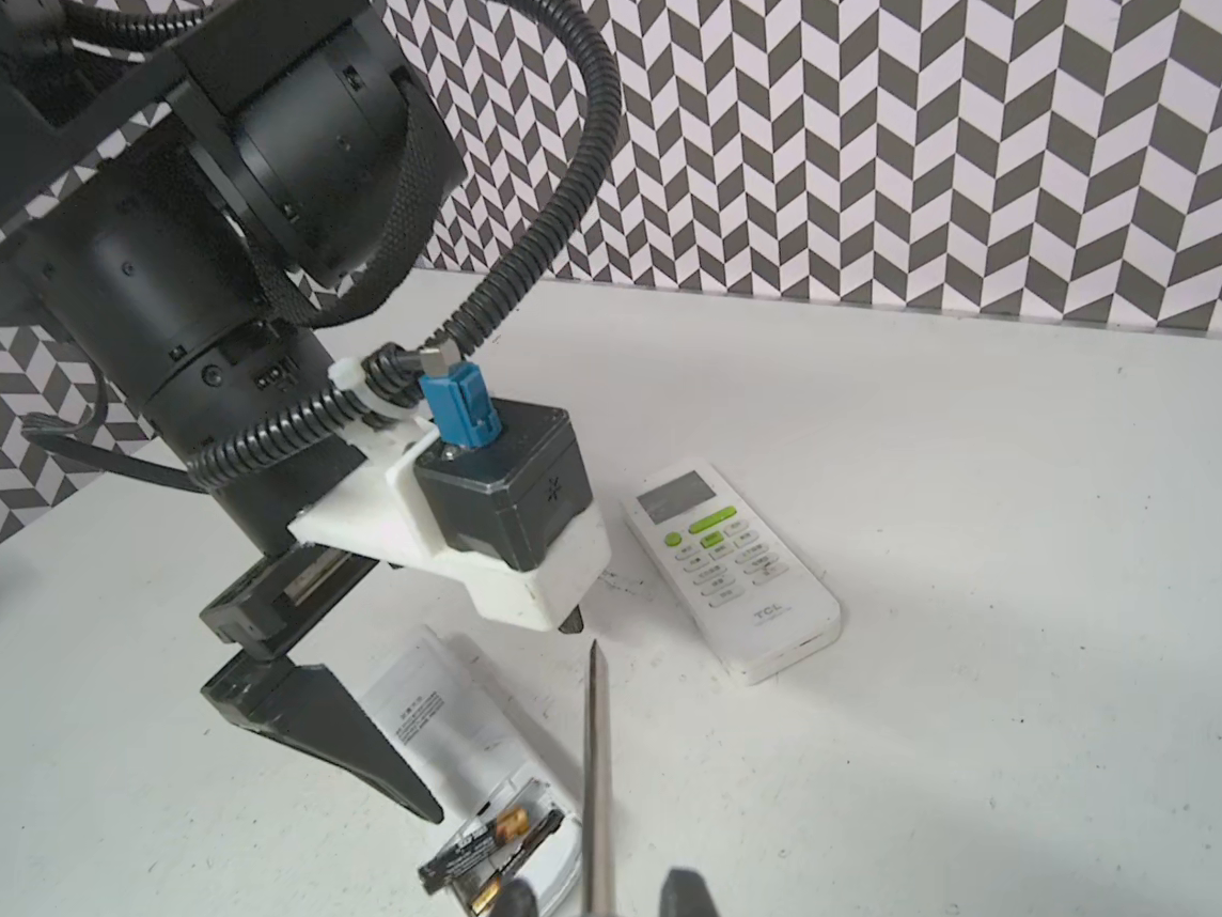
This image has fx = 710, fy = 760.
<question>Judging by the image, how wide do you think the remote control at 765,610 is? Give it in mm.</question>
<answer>59 mm.</answer>
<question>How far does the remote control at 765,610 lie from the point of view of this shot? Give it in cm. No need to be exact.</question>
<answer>32 cm.</answer>
